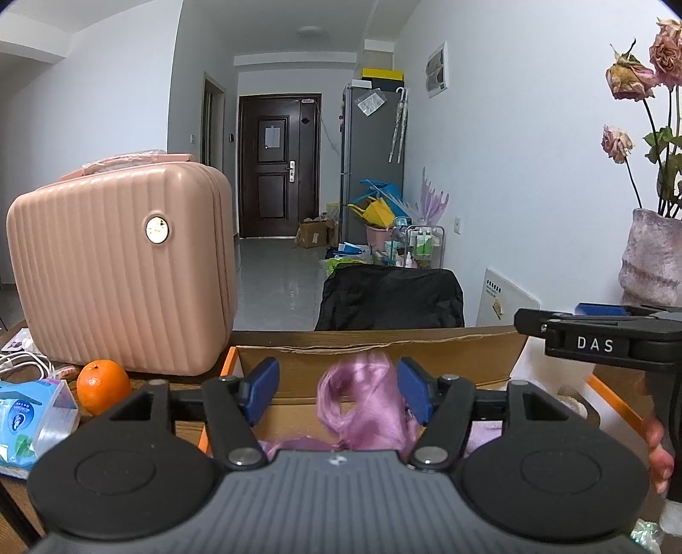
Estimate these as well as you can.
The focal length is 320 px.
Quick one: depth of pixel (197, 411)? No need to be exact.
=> I'd say 9 cm.
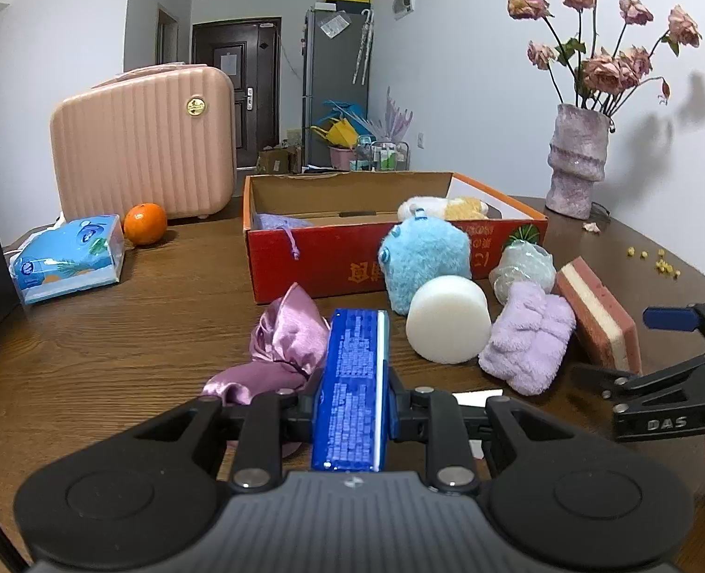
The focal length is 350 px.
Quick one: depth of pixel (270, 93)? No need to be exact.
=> I'd say 399 cm.
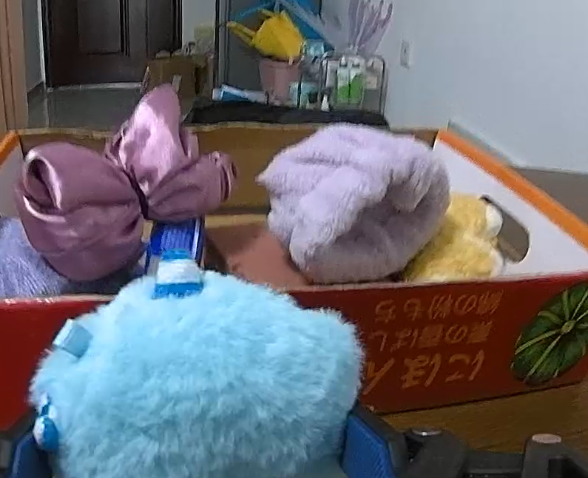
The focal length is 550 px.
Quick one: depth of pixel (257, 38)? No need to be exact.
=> I'd say 258 cm.
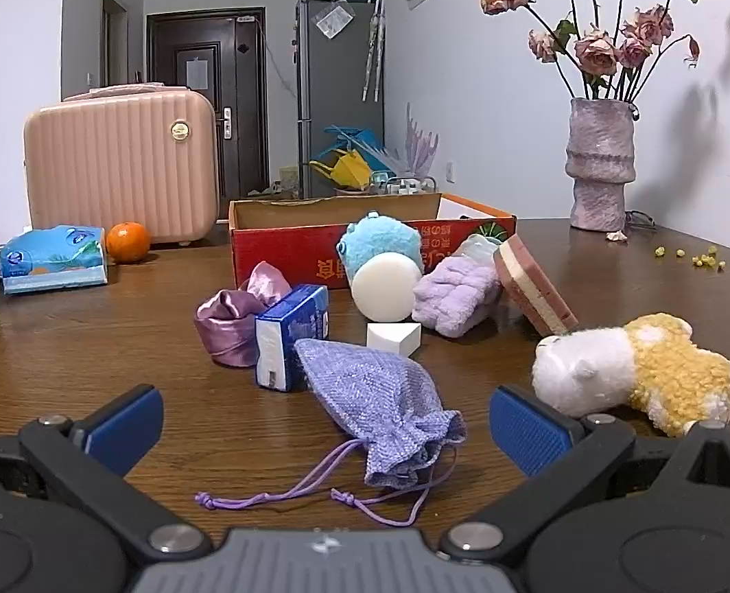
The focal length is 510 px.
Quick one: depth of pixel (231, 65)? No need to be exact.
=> I'd say 446 cm.
